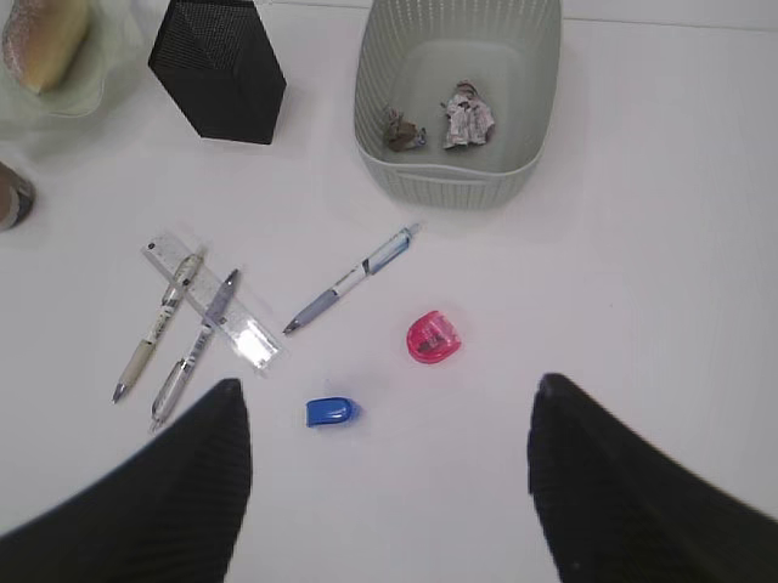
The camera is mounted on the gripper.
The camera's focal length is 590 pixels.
forward gap from the fingertips along the tool axis to the red pencil sharpener near [433, 339]	31.2 centimeters.
the red pencil sharpener near [433, 339] lateral offset from the jaws	Right: 4.4 centimeters.
